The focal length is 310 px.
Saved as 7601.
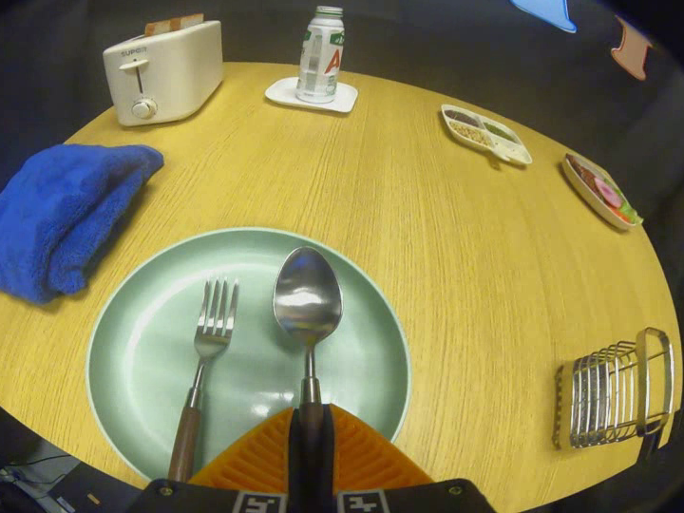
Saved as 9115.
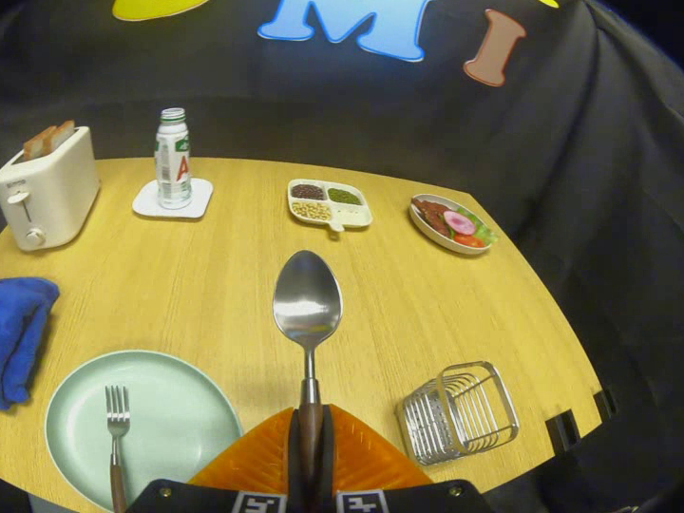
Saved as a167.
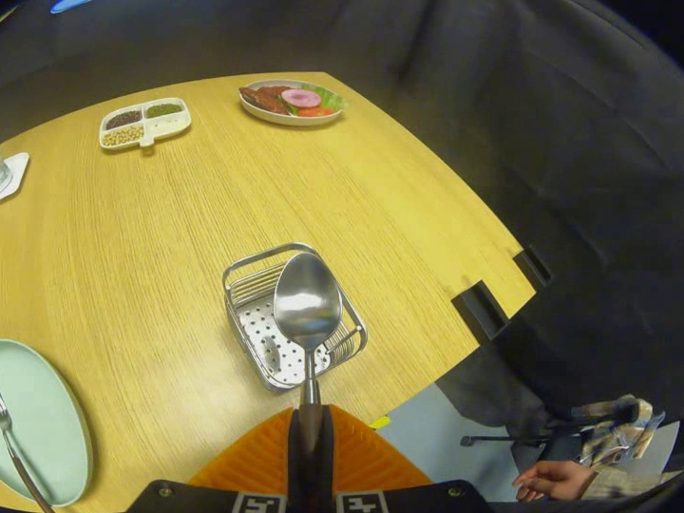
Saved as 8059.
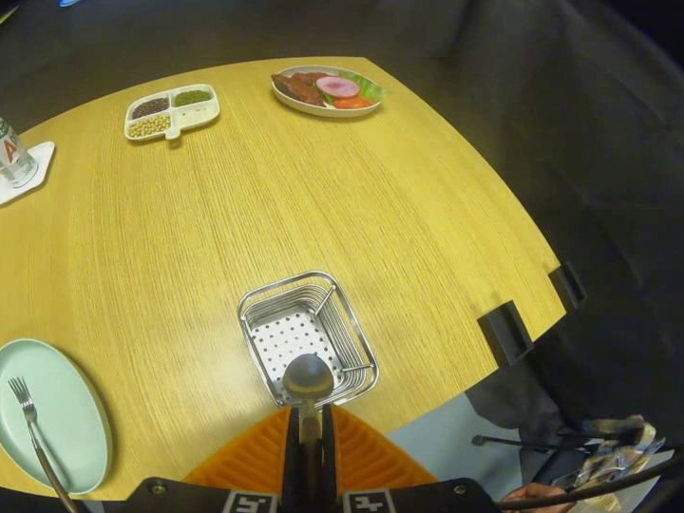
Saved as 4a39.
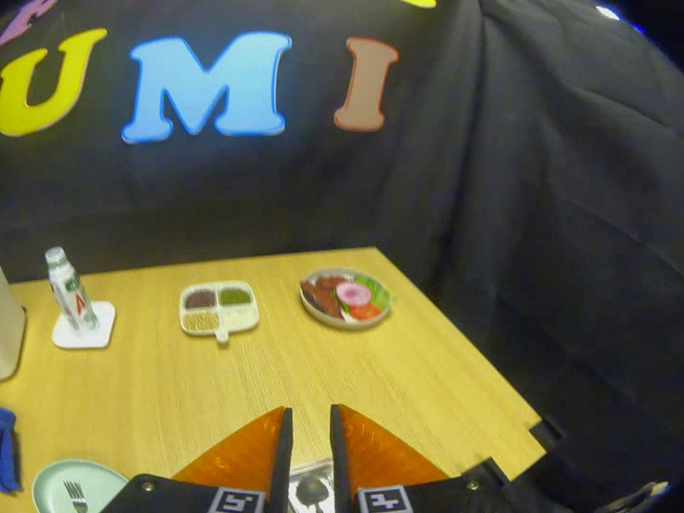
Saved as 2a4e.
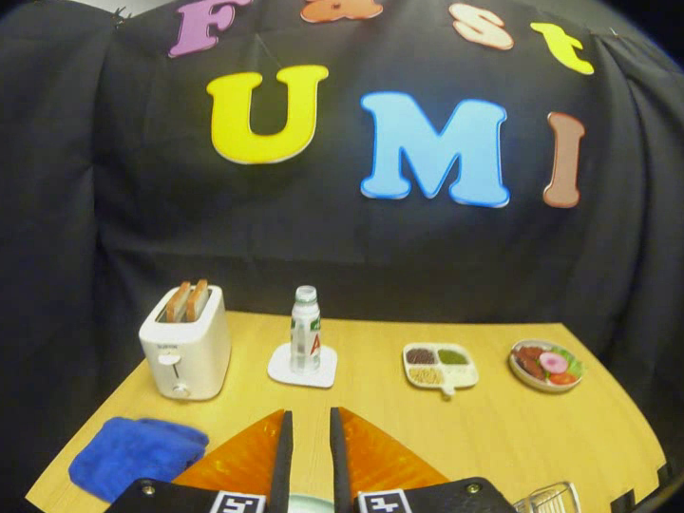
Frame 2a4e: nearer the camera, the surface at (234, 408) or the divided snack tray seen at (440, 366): the surface at (234, 408)
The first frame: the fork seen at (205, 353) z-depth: 169 mm
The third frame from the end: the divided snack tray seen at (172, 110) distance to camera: 398 mm
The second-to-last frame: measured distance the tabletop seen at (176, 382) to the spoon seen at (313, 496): 290 mm
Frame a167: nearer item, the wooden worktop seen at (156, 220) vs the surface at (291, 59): the wooden worktop seen at (156, 220)
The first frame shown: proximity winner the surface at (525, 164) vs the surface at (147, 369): the surface at (147, 369)
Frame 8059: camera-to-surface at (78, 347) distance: 217 mm
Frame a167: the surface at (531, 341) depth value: 814 mm
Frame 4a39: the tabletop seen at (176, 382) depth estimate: 392 mm
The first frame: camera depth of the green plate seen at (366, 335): 201 mm
